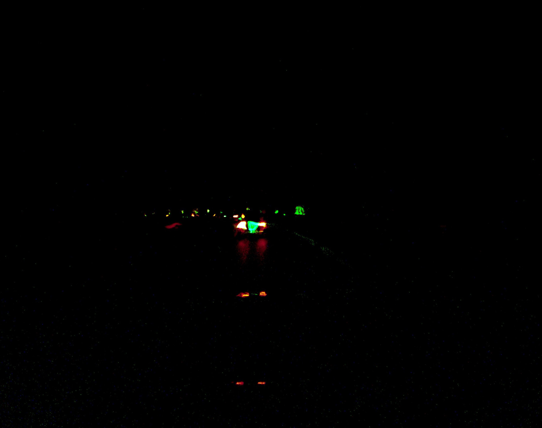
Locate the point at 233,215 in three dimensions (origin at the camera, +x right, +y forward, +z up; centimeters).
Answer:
(-1139, 5594, -62)

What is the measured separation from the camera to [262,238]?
1224cm

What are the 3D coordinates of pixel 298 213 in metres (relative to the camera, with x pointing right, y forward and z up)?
(3.28, 28.15, -0.11)

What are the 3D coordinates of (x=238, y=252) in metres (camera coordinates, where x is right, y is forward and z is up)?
(-1.48, 8.19, -1.57)

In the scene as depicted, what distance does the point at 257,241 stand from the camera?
11.2m

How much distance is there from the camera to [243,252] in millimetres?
8026

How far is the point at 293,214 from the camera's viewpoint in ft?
92.2

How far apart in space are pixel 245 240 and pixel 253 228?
0.98 metres

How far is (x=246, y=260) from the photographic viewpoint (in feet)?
22.6

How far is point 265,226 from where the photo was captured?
489 inches

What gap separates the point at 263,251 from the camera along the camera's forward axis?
8.16 metres

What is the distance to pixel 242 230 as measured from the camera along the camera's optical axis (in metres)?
12.2

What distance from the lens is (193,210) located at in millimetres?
72478

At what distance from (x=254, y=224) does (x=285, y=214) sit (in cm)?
1886
